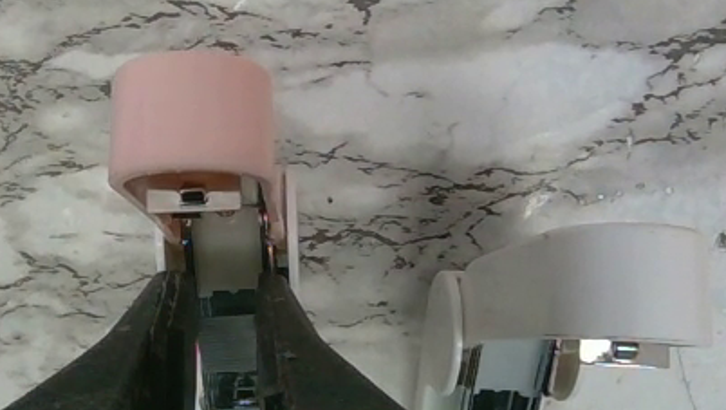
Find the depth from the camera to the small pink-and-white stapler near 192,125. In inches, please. 3.7
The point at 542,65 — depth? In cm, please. 16.6
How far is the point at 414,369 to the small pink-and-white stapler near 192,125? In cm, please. 10.9
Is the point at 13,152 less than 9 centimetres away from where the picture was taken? No.
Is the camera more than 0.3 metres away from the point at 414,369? No.
